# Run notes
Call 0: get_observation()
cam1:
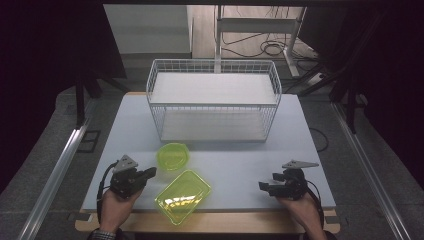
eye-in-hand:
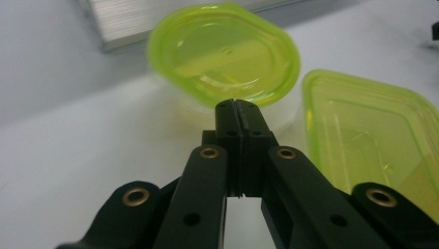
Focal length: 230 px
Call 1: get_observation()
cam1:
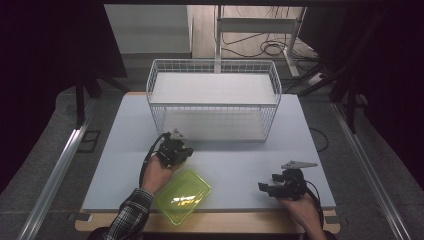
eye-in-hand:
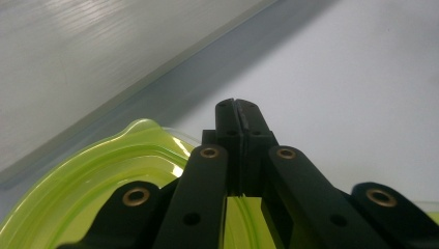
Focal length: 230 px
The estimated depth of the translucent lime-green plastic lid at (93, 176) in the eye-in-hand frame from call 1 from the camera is 13.6 centimetres.
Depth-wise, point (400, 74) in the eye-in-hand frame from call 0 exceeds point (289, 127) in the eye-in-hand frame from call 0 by 7.3 centimetres.
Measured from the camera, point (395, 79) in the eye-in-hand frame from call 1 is 20.7 centimetres away.
